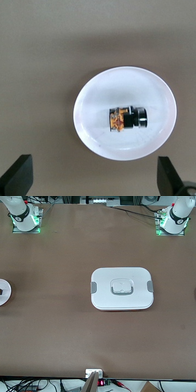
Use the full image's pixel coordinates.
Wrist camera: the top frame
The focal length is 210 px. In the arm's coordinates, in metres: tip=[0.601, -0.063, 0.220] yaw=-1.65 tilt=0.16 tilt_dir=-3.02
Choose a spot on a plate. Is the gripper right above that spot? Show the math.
Plate: pixel (98, 94)
Going straight down, the gripper lands at: (99, 83)
Gap right in the image ≈ -0.001 m
Gap up in the image ≈ -0.021 m
Image right, in the arm's axes = (cos(yaw), sin(yaw)) = (cos(-1.65), sin(-1.65)) = (-0.079, -0.997)
Image up, in the arm's axes = (-sin(yaw), cos(yaw)) = (0.997, -0.079)
Move = gap right × image right + gap up × image up = -0.001 × (-0.079, -0.997) + (-0.021) × (0.997, -0.079) = (-0.021, 0.003) m
Target = tip + move = (0.601, -0.063) + (-0.021, 0.003) = (0.580, -0.060) m
Length of the move = √((-0.021)² + 0.003²) = 0.021 m
Lined up (within 0.02 m)? 0.021 ≥ 0.02, so no
